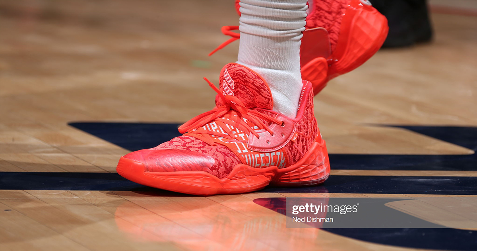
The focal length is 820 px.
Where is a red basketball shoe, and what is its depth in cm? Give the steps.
Position in the image: (236, 145)
Edges: (116, 169), (317, 127)
Apparent size = sqrt((317 - 116)^2 + (169 - 127)^2) = 205 px
Real size: about 30.8 cm
Depth = focal length * real size / apparent size = 820 * 30.8 / 205 = 123.2 cm
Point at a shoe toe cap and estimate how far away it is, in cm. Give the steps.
Position in the image: (171, 159)
Edges: (124, 157), (214, 162)
Apparent size = sqrt((214 - 124)^2 + (162 - 157)^2) = 90 px
Real size: about 12.9 cm
Depth = focal length * real size / apparent size = 820 * 12.9 / 90 = 117.5 cm
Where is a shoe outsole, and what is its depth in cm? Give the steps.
Position in the image: (236, 176)
Edges: (121, 175), (328, 169)
Apparent size = sqrt((328 - 121)^2 + (175 - 169)^2) = 207 px
Real size: about 30.8 cm
Depth = focal length * real size / apparent size = 820 * 30.8 / 207 = 122.0 cm
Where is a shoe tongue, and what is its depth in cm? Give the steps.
Position in the image: (245, 87)
Edges: (220, 73), (272, 102)
Apparent size = sqrt((272 - 220)^2 + (102 - 73)^2) = 60 px
Real size: about 9.2 cm
Depth = focal length * real size / apparent size = 820 * 9.2 / 60 = 125.7 cm
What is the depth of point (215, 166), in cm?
119.5
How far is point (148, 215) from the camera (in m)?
1.12
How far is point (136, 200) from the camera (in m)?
1.17
